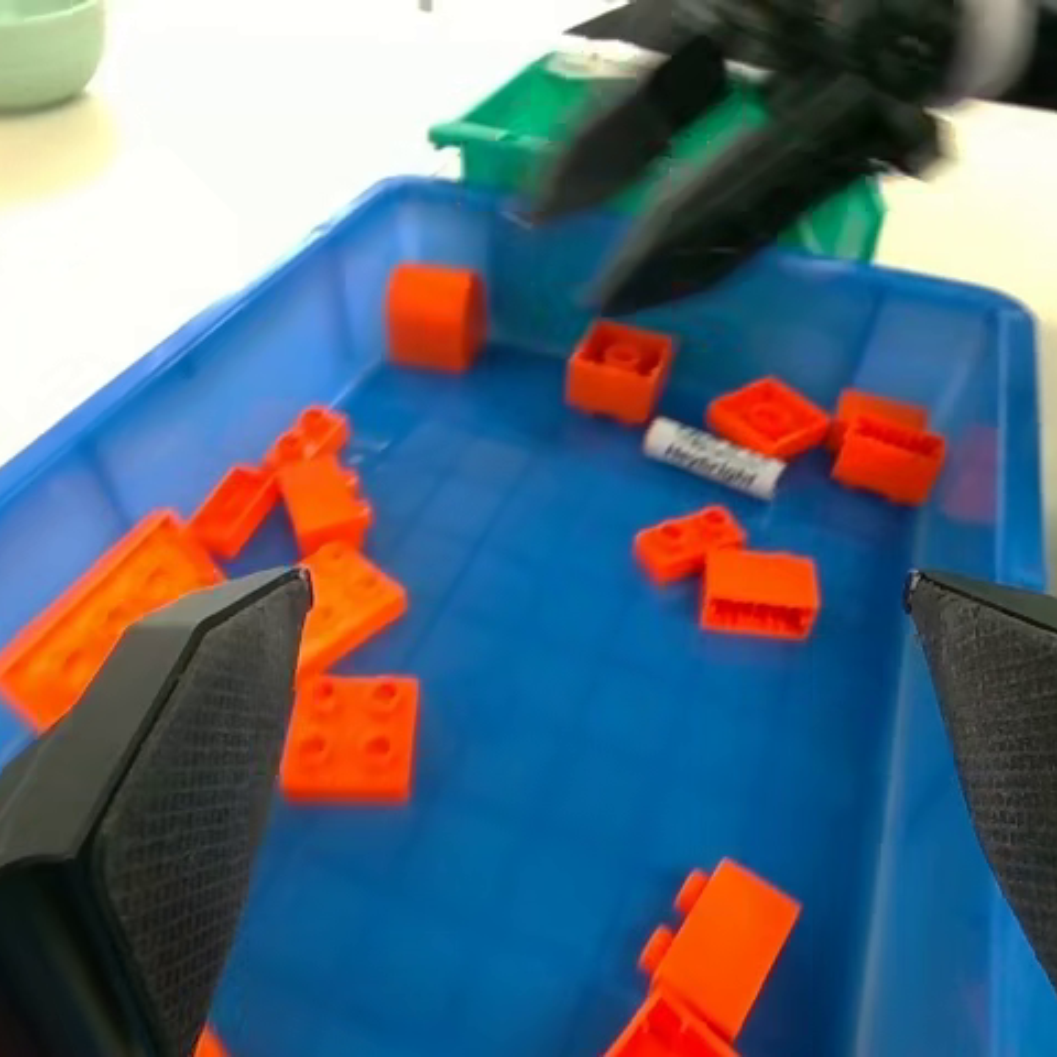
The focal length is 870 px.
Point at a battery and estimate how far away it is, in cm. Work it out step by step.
Pixel: (714, 461)
Opposite edges: (646, 432), (775, 482)
Size in pixels = sqrt((775 - 646)^2 + (482 - 432)^2) = 138 px
Physical size: about 4.5 cm
Distance from the camera = focal length * physical size / size in pixels = 870 * 4.5 / 138 = 28.4 cm
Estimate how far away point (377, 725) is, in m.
0.21
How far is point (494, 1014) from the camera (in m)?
0.17
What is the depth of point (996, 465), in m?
0.22
